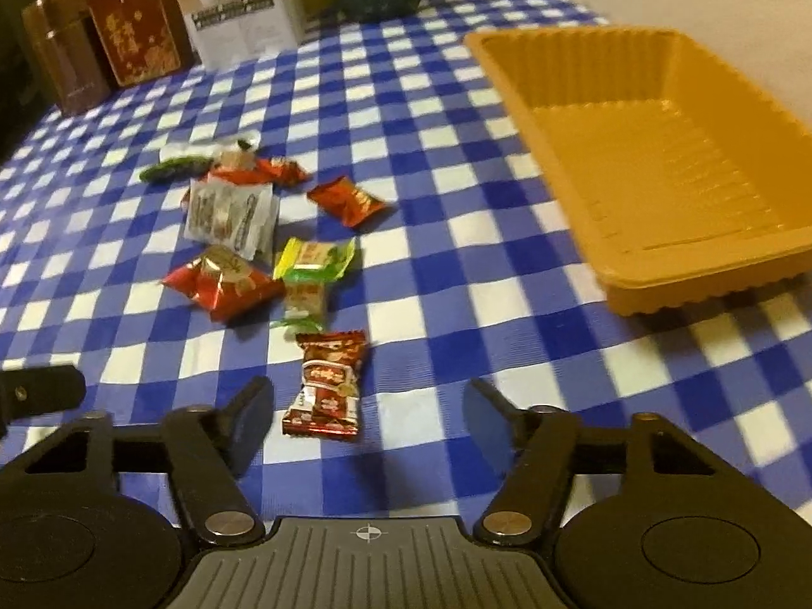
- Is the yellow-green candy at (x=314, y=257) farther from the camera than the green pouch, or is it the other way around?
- The green pouch.
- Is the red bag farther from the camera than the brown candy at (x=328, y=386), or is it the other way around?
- The red bag.
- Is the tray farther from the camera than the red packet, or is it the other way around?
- The red packet.
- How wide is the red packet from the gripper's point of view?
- 0.025m.
